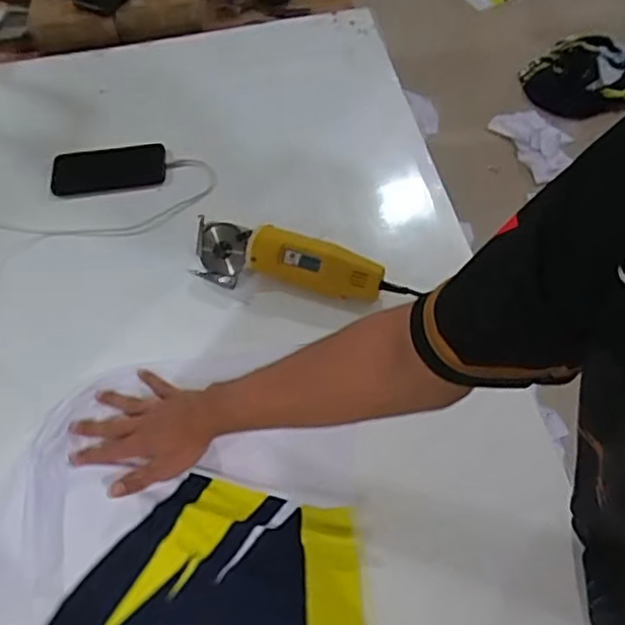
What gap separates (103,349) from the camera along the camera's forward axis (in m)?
0.812

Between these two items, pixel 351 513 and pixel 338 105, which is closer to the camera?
pixel 351 513

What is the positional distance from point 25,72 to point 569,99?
1.573 m

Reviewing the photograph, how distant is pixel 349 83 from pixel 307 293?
0.425 m

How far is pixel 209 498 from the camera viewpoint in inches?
26.15

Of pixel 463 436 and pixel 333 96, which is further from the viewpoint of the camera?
pixel 333 96

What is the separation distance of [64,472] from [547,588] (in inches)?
19.67

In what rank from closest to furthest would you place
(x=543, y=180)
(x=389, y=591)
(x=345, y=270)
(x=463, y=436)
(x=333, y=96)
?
(x=389, y=591), (x=463, y=436), (x=345, y=270), (x=333, y=96), (x=543, y=180)

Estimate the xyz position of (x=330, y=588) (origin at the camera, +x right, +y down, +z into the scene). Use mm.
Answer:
(17, 260, 607)

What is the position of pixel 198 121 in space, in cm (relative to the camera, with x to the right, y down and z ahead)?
(-17.1, -28.6, 96.4)

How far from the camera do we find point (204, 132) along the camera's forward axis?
3.169 feet

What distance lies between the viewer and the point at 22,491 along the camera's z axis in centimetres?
68.1

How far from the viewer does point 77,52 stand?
109.9 cm

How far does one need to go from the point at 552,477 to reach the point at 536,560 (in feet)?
0.275

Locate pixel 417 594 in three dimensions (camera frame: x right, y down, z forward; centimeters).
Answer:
(9.9, 26.5, 60.6)

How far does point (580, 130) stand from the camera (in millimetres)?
1950

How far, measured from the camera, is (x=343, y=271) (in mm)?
762

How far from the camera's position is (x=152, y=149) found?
3.161 feet

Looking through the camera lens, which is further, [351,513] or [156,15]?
[156,15]

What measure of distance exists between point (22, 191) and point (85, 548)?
21.92 inches

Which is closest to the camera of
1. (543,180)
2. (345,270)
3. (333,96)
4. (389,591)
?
(389,591)

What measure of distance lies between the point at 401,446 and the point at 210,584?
23.4cm

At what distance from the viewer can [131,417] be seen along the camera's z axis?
70.7 cm
